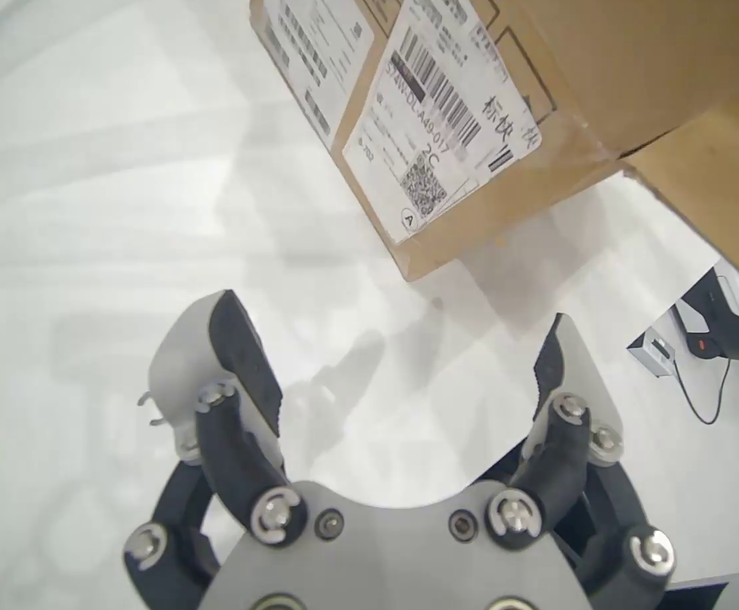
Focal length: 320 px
Is the spot at pixel (680,433) more remote from the camera than the spot at pixel (678,294)? (yes/no)
Yes.
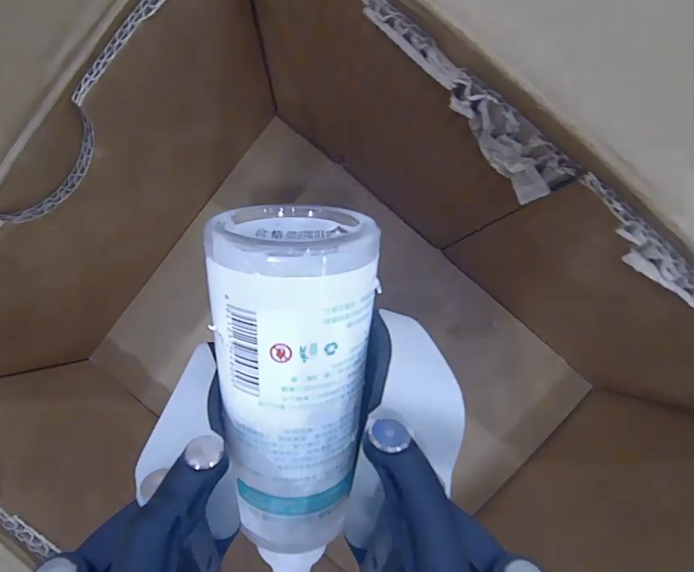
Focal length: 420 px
Is the open brown cardboard box at (372,87) more remote from the camera than the white labelled plastic bottle at (283,322)? (yes/no)
Yes.
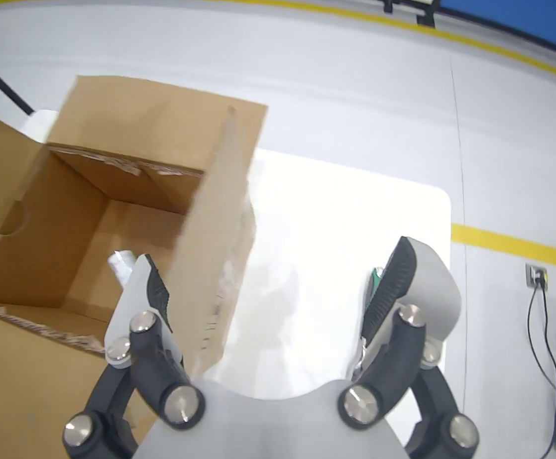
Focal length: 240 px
Is the spot at pixel (268,211) more remote from the camera than the spot at pixel (525,288)? (yes/no)
No.
